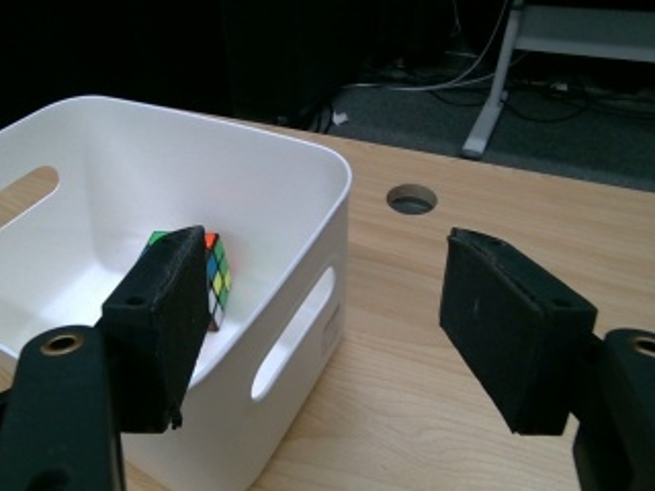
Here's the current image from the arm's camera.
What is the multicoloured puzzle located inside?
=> The white bin
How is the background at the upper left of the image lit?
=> It is very dark
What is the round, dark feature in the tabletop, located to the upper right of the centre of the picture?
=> A hole in the tabletop
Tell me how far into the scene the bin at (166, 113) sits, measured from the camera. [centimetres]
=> 30.9 centimeters
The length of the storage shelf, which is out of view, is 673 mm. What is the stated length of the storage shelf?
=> 673 mm
